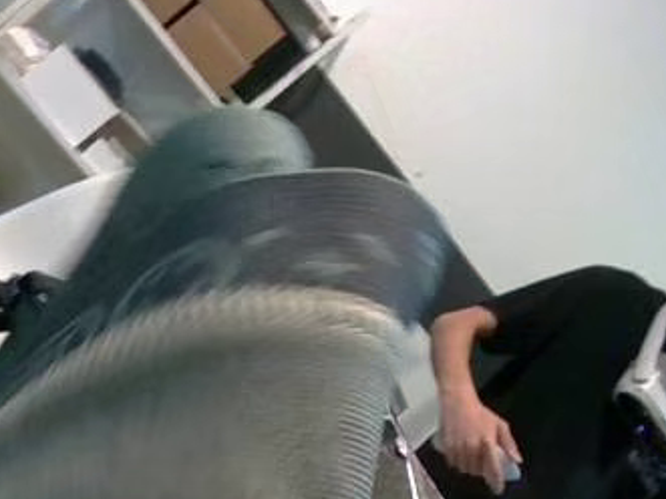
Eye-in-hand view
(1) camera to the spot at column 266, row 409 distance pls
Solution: 7.4 centimetres
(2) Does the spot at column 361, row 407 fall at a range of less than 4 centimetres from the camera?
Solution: No
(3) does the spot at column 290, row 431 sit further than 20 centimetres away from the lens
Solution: No
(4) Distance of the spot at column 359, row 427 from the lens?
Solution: 7.3 centimetres
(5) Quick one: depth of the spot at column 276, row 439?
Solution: 7.3 centimetres
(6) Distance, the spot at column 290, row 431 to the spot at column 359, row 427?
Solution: 0.6 centimetres
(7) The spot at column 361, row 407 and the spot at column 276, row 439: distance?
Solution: 0.8 centimetres
